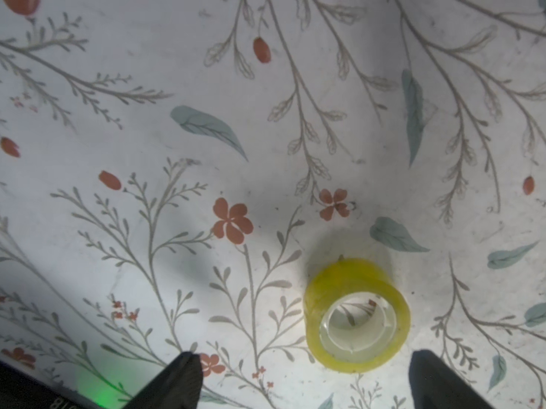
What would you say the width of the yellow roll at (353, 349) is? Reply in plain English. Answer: For the yellow roll at (353, 349), the width is 45mm.
